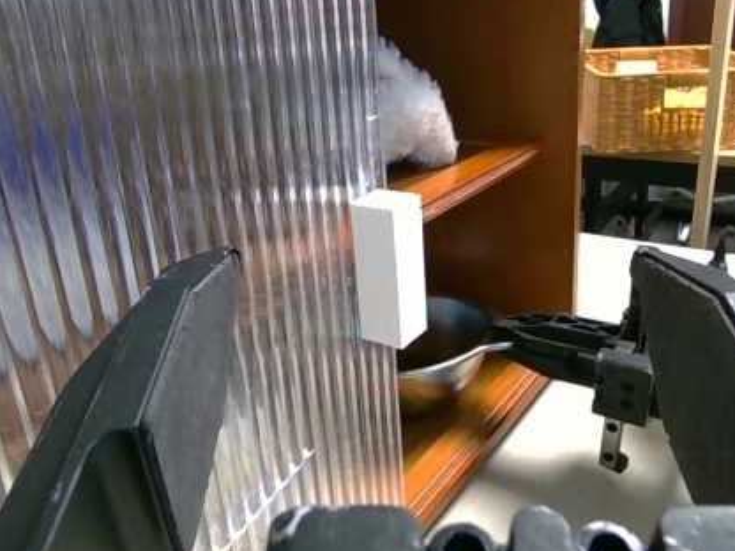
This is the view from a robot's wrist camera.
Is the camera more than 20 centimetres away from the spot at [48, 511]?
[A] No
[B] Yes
A
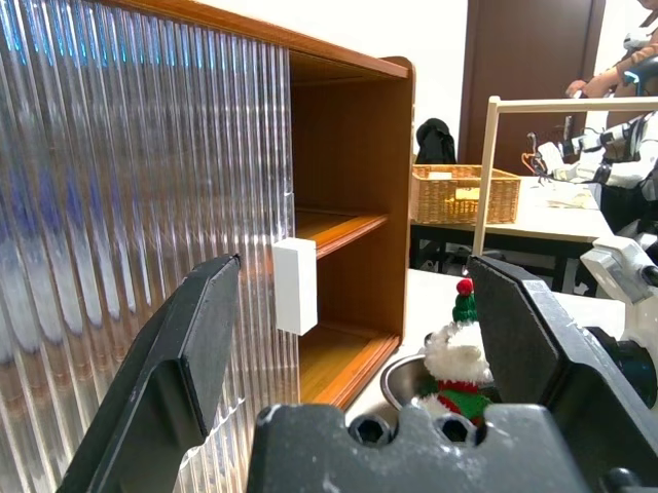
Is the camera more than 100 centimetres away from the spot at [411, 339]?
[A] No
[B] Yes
A
